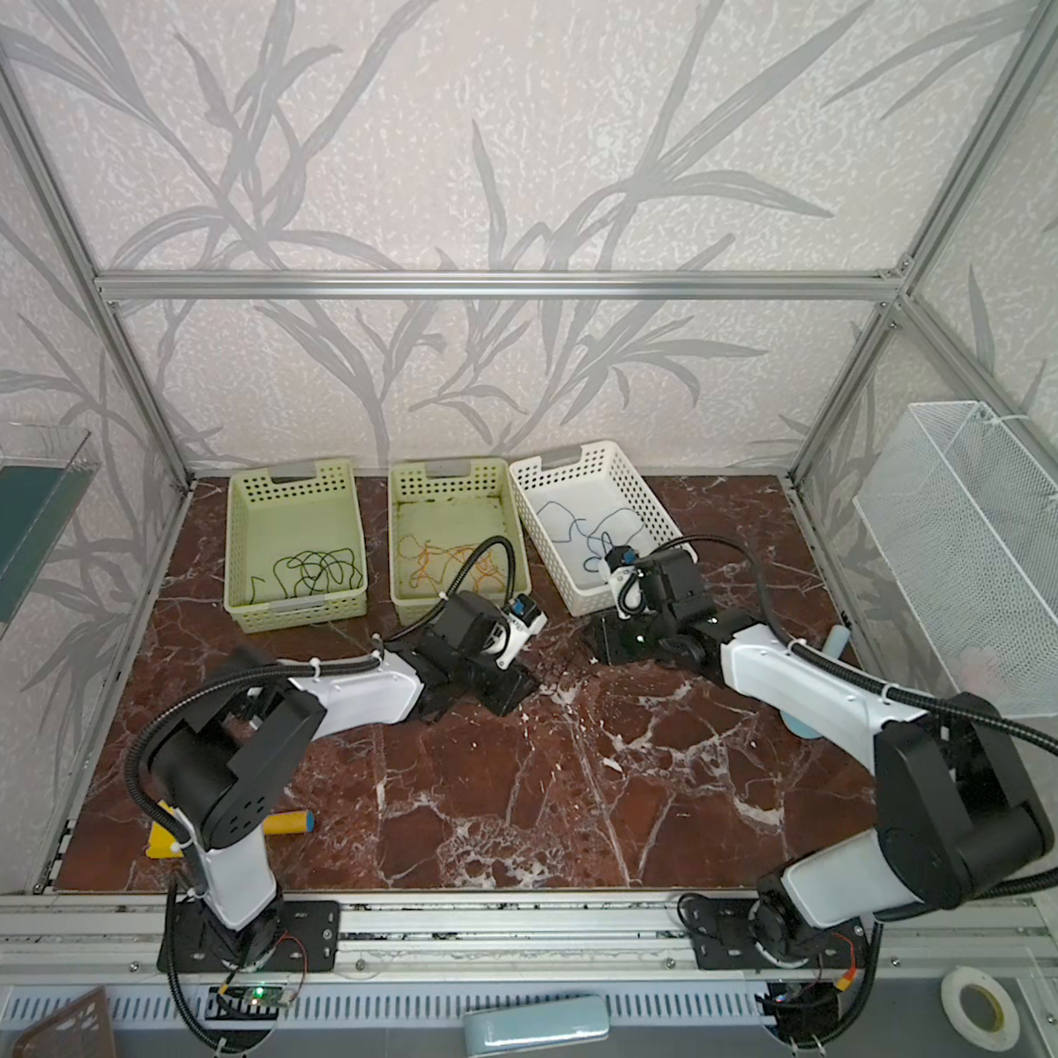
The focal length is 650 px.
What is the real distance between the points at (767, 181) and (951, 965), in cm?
98.5
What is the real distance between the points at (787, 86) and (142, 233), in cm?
86.9
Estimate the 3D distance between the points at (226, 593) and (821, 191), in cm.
101.7
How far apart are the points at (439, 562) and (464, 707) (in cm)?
26.4
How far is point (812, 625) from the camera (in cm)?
103.0
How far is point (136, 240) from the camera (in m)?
0.93
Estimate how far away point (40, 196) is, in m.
0.85
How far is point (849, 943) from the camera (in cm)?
74.3
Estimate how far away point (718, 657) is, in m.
0.64
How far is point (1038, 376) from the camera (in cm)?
77.4
